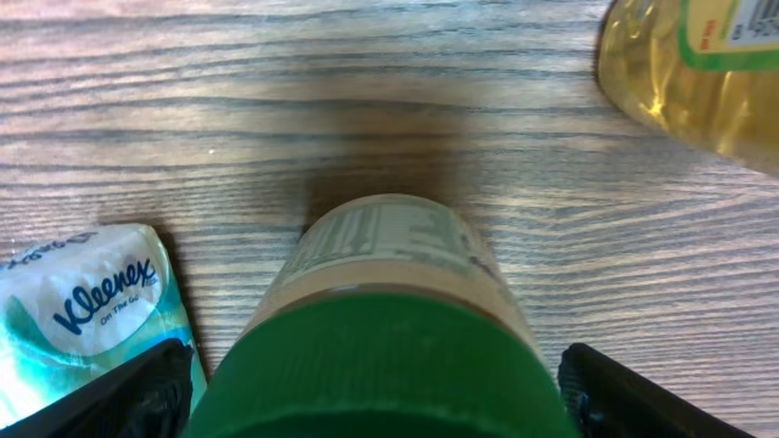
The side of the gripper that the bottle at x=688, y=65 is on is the right.
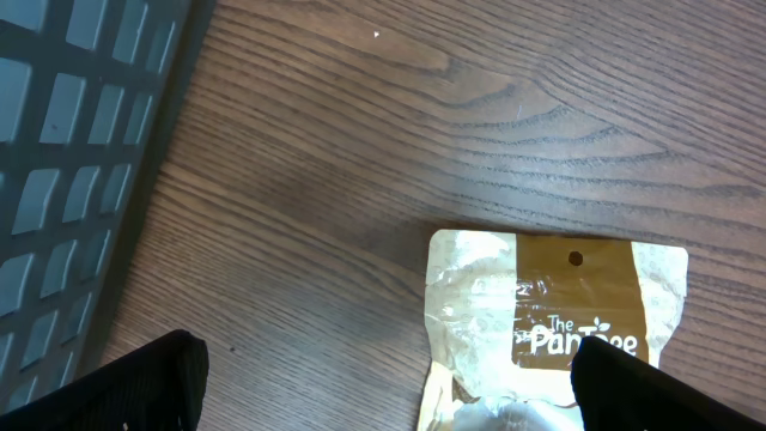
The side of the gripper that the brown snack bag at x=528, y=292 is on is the right.
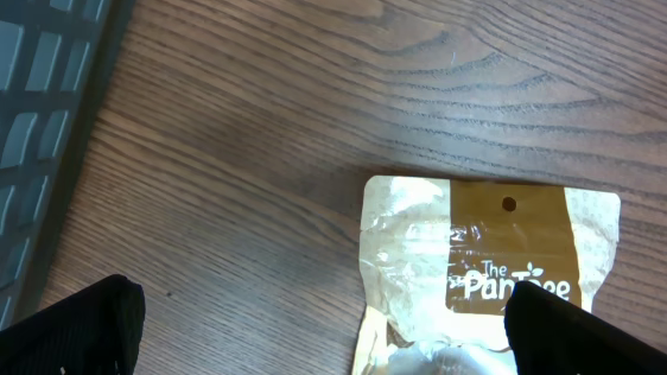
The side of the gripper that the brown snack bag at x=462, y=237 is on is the right.
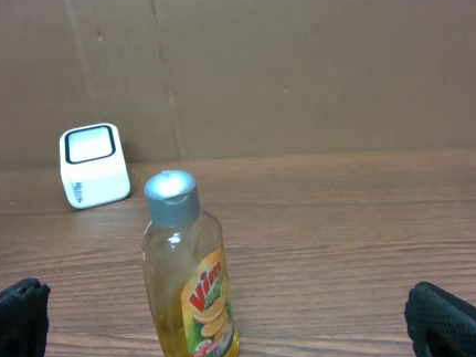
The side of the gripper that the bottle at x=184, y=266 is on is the left.
